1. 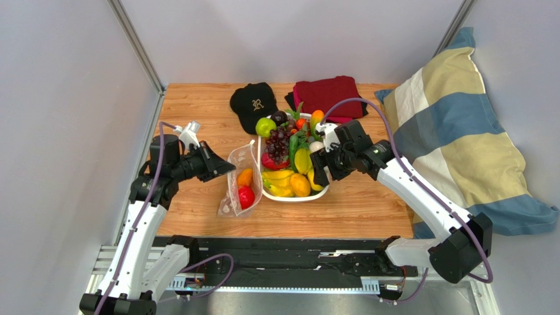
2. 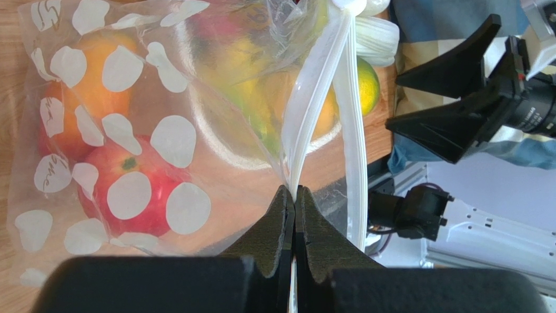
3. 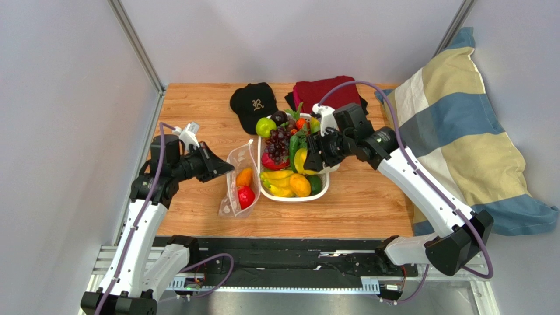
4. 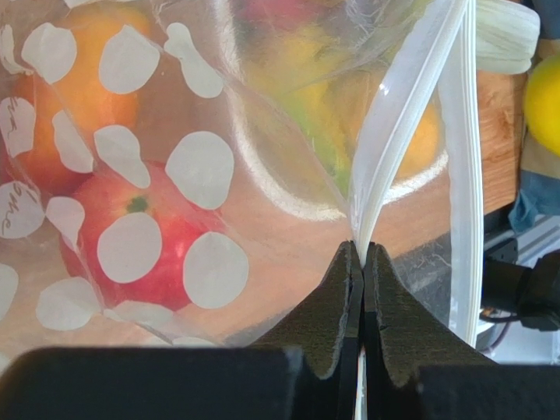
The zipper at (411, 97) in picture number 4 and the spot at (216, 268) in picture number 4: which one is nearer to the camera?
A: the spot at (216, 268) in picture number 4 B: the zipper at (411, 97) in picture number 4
B
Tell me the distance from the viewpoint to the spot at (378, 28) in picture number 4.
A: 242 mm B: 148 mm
B
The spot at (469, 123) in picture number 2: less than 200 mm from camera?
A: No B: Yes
A
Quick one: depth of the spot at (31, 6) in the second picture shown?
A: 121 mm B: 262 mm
B
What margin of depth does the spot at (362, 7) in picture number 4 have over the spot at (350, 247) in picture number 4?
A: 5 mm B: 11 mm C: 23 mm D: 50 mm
C
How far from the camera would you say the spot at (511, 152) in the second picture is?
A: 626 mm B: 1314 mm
A
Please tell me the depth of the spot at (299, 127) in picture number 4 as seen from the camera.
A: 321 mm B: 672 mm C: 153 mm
C
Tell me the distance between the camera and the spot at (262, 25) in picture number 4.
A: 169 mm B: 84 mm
A
